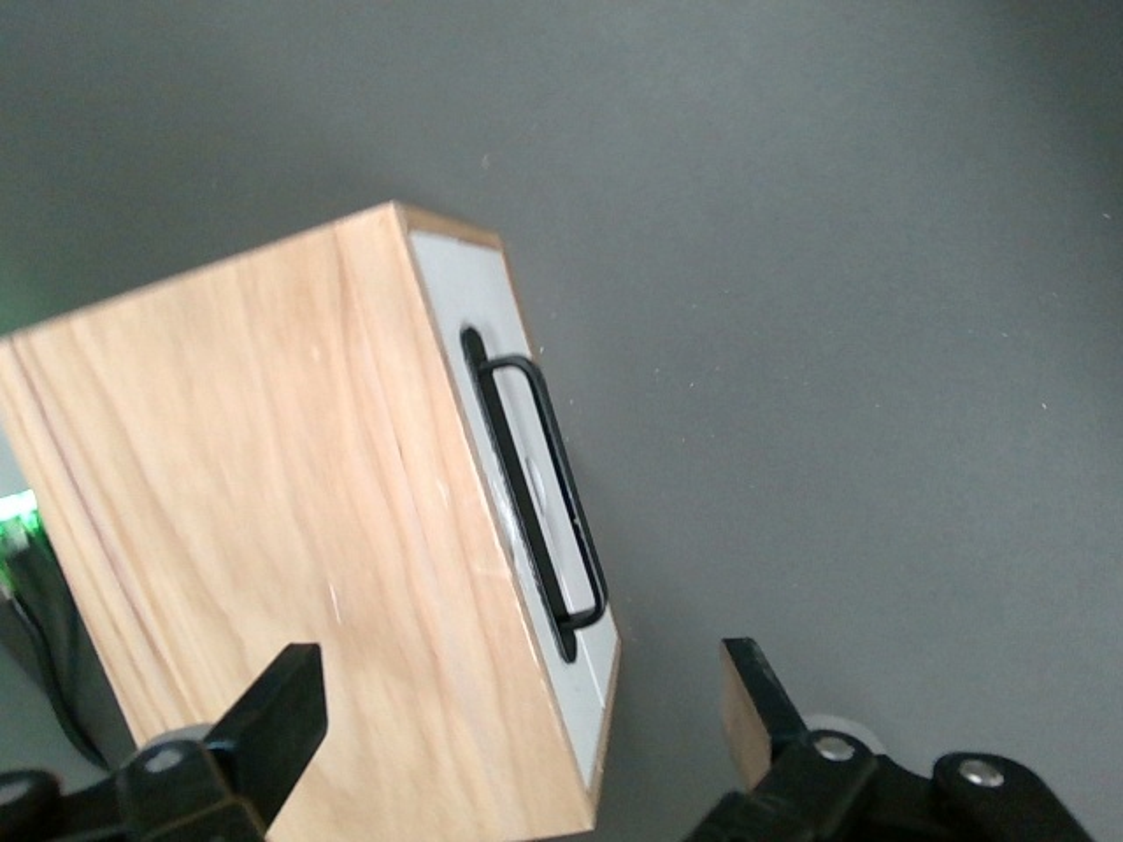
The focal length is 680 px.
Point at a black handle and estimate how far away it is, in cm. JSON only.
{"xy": [567, 623], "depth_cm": 39.7}
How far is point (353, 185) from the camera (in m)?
0.539
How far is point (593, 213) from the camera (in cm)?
51.5
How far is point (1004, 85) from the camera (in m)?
0.459
